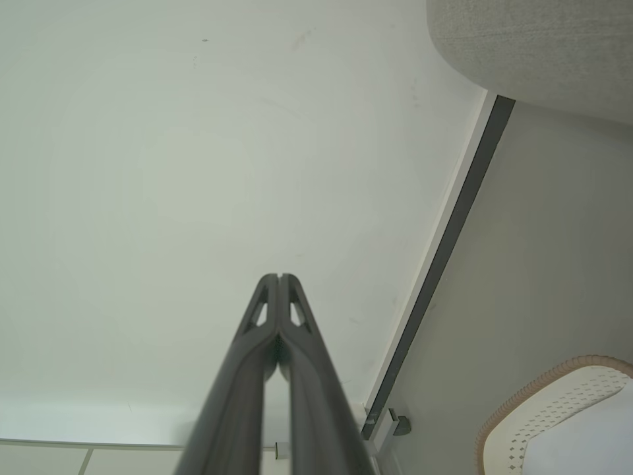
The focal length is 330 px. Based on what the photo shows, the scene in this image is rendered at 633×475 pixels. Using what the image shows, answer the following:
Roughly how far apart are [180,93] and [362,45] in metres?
0.327

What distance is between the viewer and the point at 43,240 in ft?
2.119

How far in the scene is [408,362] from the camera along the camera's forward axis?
0.973m

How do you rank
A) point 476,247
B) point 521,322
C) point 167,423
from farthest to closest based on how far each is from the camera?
point 167,423, point 476,247, point 521,322

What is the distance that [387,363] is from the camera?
979 mm

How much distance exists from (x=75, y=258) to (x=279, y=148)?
525mm

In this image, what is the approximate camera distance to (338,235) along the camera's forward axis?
0.757 meters

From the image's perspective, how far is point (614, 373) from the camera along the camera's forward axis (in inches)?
14.44

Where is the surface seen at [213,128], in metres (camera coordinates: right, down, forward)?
(-0.193, -0.205, 0.606)

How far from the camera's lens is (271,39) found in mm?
558

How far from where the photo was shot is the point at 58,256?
668 millimetres

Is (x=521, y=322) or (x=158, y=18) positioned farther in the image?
(x=521, y=322)

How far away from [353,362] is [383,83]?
0.750m

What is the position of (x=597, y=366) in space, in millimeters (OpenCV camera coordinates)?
(287, 132, 337)

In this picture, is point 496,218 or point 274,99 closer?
point 274,99

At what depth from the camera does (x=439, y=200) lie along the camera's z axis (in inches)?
29.77

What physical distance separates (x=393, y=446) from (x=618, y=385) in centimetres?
79.6

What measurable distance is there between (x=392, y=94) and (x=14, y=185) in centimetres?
75.9

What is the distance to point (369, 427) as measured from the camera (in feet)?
3.441

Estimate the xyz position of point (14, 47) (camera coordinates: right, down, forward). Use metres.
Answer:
(-0.497, -0.318, 0.490)

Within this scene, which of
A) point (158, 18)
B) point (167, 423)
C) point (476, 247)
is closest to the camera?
point (158, 18)

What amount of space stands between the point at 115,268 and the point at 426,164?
2.397 feet
